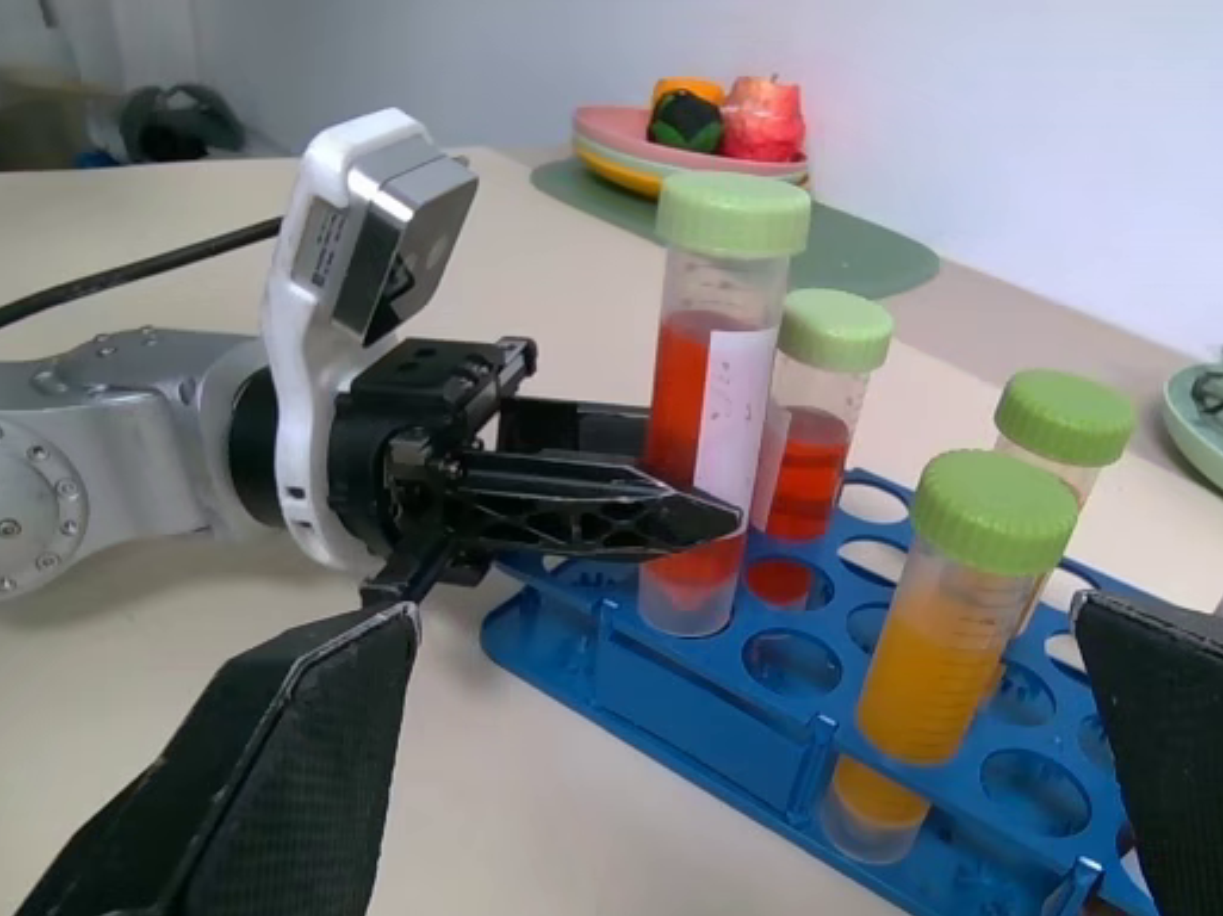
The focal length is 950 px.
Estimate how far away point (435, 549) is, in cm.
24.3
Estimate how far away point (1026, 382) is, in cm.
25.5
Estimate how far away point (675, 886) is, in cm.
25.9
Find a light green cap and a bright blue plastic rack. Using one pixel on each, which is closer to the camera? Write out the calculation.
Light green cap: pixel (997, 514), depth ≈ 19.6 cm
Bright blue plastic rack: pixel (745, 709), depth ≈ 26.8 cm
Compare the depths: 19.6 < 26.8
Closer: light green cap
